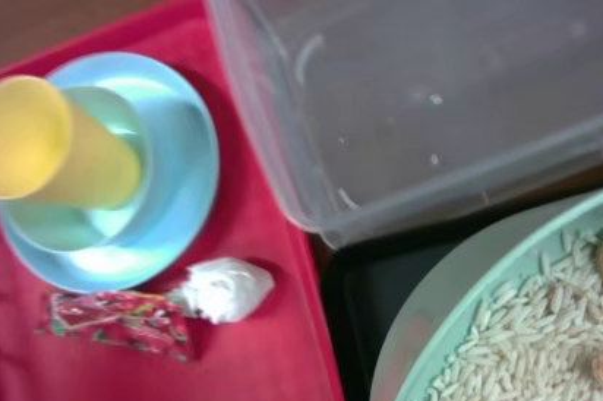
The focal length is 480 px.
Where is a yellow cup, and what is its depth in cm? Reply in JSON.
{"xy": [43, 155], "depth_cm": 28.9}
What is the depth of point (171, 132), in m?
0.366
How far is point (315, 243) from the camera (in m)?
0.345
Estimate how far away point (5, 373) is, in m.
0.374
